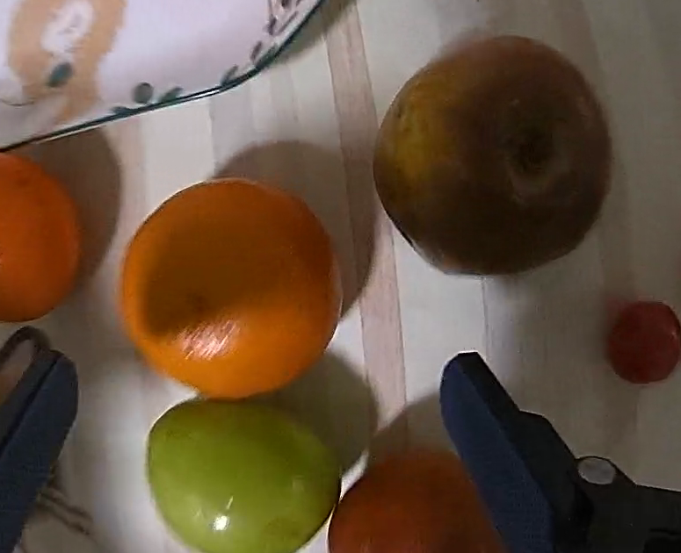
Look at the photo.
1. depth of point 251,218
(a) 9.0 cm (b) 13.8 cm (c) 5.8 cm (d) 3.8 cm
(b)
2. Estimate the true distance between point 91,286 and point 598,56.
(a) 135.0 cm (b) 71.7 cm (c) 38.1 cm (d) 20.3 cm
(d)
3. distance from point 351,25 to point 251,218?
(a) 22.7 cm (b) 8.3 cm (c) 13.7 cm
(b)
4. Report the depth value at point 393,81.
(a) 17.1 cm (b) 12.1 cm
(a)
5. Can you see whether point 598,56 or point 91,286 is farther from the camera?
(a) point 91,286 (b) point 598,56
(a)
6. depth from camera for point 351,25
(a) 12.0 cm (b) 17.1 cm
(b)
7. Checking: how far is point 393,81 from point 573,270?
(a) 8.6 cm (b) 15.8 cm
(a)
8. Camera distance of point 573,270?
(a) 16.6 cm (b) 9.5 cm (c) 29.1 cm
(a)
